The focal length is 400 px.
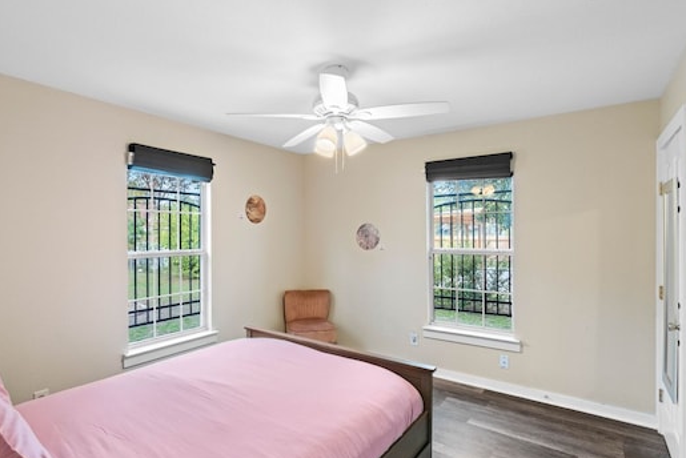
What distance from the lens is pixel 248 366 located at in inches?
96.3

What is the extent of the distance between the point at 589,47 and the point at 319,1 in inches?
59.8

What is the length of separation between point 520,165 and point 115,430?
3520 millimetres

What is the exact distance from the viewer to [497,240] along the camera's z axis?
380 centimetres

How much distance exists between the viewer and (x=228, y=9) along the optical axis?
1818mm

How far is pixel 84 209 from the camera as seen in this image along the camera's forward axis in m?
2.78

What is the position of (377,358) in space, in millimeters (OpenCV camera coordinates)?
(219, 846, 2562)

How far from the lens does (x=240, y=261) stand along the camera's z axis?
405 centimetres

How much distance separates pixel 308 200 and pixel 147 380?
9.93 feet

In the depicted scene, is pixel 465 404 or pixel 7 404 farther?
pixel 465 404

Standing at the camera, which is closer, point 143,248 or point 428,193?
point 143,248

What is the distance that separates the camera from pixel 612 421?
3129 mm

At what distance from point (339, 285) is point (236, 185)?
1633mm

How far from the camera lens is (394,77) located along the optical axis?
2.58m

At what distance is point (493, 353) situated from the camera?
3.70 m

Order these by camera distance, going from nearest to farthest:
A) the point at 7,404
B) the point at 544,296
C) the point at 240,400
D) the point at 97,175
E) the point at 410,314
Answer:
the point at 7,404
the point at 240,400
the point at 97,175
the point at 544,296
the point at 410,314

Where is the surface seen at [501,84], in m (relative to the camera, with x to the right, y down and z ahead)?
(1.04, -0.95, 2.78)

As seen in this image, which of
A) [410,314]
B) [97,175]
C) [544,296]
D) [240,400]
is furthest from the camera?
[410,314]

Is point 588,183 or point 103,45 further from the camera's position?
point 588,183

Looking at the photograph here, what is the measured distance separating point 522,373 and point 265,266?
2.70 meters

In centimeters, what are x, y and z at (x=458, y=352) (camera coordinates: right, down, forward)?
(111, 120, 387)

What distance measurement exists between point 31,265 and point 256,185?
86.4 inches

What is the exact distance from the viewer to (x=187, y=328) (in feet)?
11.8
